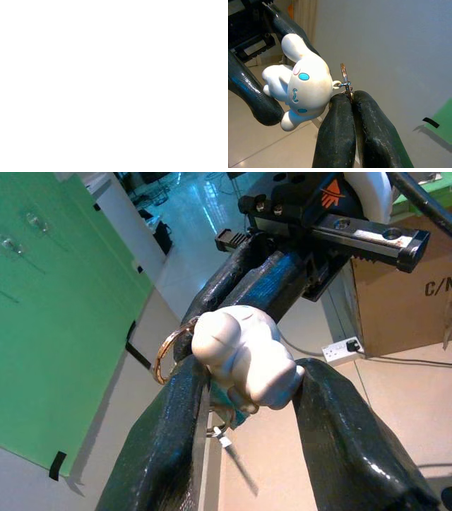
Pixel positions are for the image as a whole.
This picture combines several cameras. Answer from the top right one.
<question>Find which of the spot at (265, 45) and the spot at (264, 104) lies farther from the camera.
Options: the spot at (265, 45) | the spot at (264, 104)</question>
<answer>the spot at (265, 45)</answer>
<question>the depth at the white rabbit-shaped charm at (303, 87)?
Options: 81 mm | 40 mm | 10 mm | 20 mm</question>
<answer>81 mm</answer>
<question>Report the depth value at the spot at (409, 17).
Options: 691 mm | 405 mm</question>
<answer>405 mm</answer>
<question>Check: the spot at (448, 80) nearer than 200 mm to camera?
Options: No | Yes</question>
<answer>No</answer>
